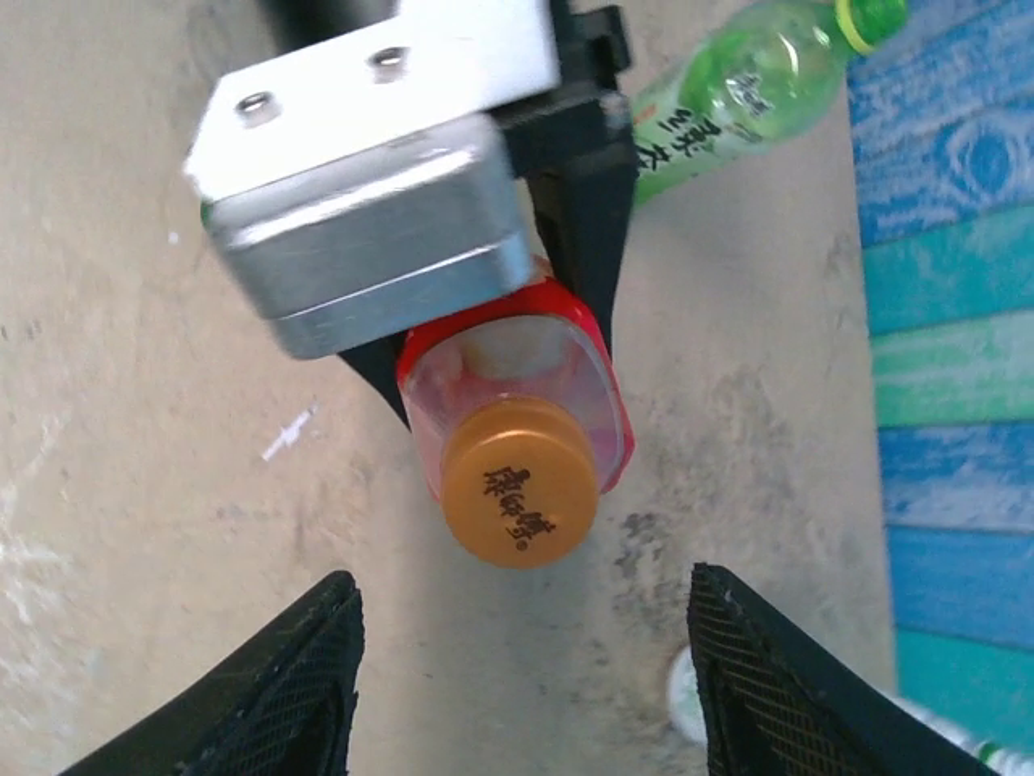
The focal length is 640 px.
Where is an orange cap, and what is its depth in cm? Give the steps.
Pixel: (519, 469)
Endpoints: (441, 483), (596, 483)
Span in pixels = 596 - 441 = 155 px
Physical span: about 3.1 cm
Depth = focal length * physical span / span in pixels = 640 * 3.1 / 155 = 12.8 cm
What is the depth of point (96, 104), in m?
0.30
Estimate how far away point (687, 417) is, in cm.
48.0
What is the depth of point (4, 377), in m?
0.27
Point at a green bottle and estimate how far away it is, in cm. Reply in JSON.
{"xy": [763, 80], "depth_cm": 29.6}
